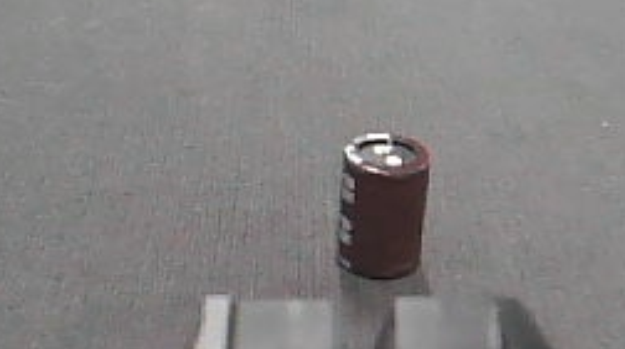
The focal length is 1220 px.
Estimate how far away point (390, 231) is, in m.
0.411
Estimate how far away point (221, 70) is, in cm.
56.5
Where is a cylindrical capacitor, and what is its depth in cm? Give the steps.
Pixel: (385, 209)
Opposite edges: (381, 279), (387, 135)
Apparent size = √((387 - 381)² + (279 - 135)²) = 144 px
Real size ≈ 4.9 cm
Depth = focal length × real size / apparent size = 1220 × 4.9 / 144 = 41.5 cm
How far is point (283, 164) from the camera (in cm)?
48.4
